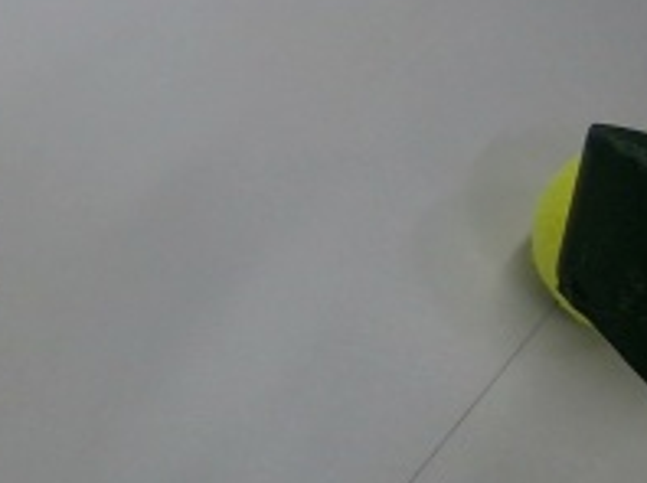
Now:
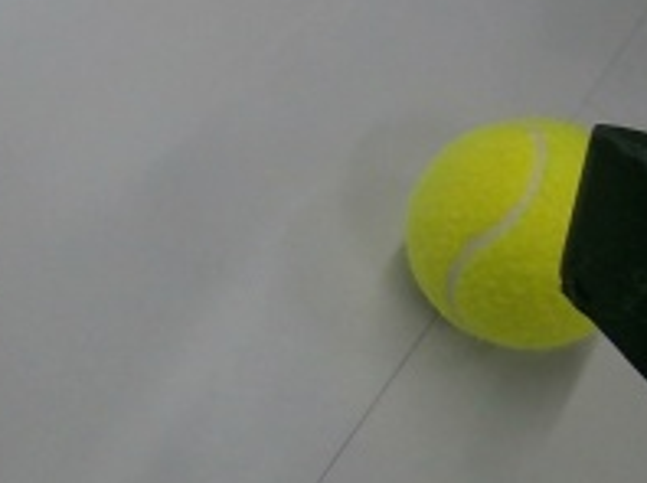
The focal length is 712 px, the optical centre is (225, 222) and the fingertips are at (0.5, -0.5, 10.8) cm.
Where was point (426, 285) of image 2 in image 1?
[546, 277]
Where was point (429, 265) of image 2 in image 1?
[546, 259]
